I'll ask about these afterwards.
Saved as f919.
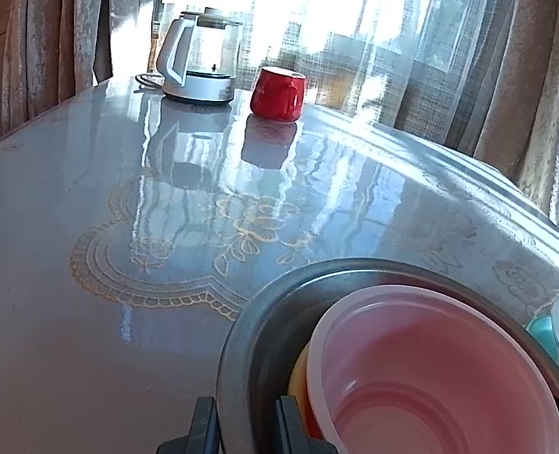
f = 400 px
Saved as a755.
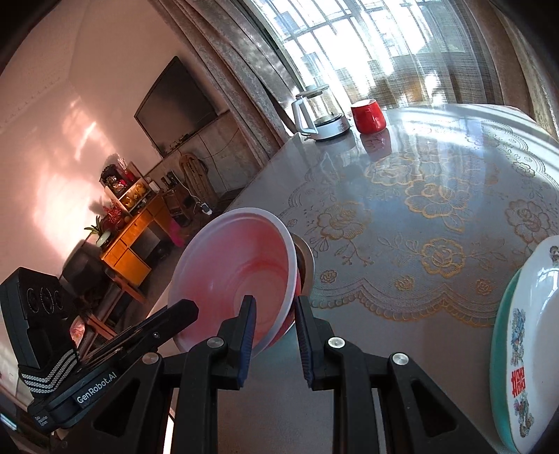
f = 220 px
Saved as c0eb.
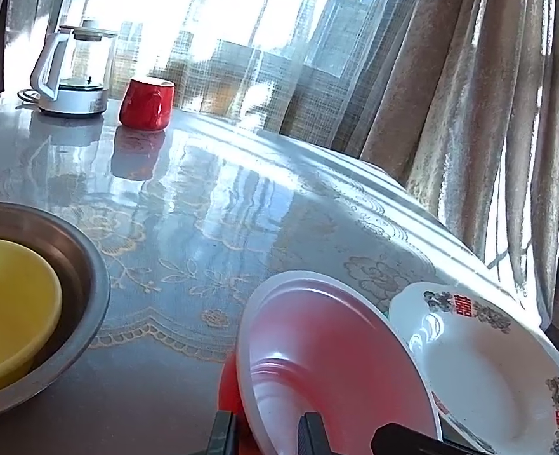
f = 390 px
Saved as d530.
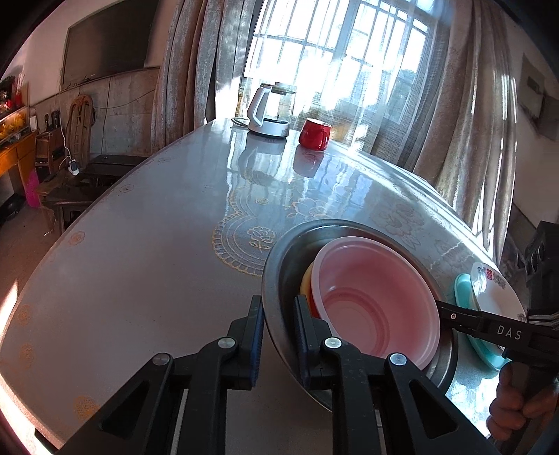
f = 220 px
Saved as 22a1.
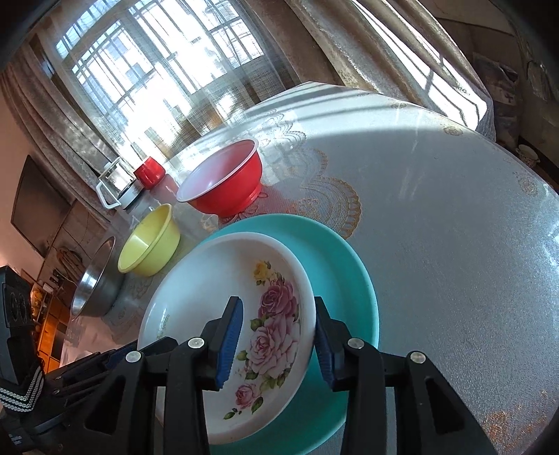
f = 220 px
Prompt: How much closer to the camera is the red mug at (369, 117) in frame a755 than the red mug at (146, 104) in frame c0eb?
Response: 6.2 in

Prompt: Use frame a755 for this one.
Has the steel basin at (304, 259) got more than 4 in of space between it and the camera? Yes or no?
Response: yes

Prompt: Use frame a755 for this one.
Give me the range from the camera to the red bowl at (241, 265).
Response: approximately 7.3 in

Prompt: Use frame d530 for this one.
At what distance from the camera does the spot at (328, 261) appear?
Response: approximately 6.1 in

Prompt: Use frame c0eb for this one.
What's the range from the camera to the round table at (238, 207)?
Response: approximately 18.4 in

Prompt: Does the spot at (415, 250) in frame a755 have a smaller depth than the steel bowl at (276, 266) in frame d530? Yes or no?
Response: no

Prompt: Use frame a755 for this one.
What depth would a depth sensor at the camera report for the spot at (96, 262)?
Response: approximately 79.7 in

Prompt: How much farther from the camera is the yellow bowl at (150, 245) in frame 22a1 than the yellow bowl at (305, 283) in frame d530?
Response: 3.4 in

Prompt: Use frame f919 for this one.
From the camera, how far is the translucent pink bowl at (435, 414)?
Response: approximately 6.4 in

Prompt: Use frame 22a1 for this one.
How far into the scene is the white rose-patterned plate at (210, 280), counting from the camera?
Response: approximately 6.9 in

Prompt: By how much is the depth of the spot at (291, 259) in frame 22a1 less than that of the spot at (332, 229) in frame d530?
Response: 2.2 in

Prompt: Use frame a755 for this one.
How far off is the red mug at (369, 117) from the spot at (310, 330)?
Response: approximately 22.6 in

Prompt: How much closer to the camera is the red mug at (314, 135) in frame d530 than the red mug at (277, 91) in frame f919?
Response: 3.3 in

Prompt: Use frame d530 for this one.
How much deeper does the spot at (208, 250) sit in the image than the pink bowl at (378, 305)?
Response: approximately 2.0 in

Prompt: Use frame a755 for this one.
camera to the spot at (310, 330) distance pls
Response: approximately 3.4 in

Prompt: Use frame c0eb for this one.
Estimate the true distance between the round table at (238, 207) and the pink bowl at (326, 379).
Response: approximately 12.4 in

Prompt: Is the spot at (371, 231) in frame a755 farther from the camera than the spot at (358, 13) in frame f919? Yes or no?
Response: no

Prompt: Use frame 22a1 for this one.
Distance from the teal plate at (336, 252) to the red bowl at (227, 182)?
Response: approximately 4.9 in

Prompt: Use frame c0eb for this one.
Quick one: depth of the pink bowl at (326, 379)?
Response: approximately 7.0 in

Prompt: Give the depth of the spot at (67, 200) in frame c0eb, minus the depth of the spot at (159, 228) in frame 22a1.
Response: 2.3 in

